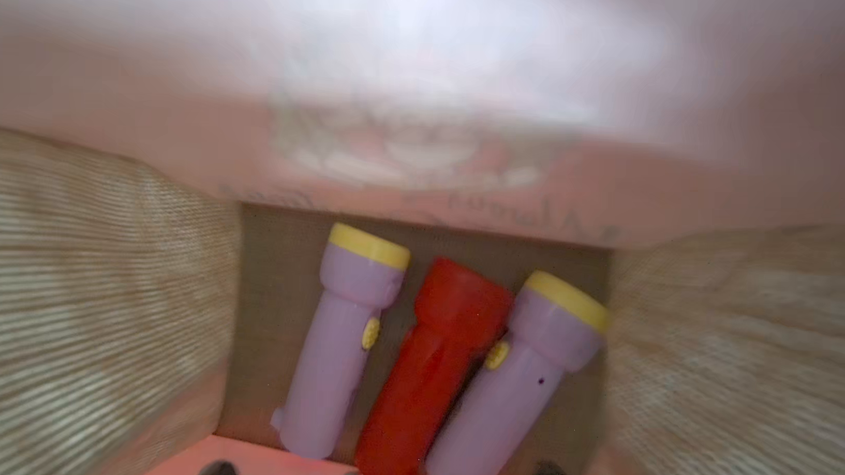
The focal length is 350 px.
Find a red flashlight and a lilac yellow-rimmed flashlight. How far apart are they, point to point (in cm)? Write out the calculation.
Red flashlight: pixel (461, 305), depth ≈ 17.1 cm
Lilac yellow-rimmed flashlight: pixel (365, 262), depth ≈ 17.7 cm
Offset across the image ≈ 5.2 cm
Depth offset = 17.7 - 17.1 = 0.6 cm
Straight-line distance = √(offset across the image² + depth offset²) = √(5.2² + 0.6²) = 5.2 cm
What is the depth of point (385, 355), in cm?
21.1
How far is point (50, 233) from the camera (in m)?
0.101
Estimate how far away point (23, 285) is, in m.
0.092
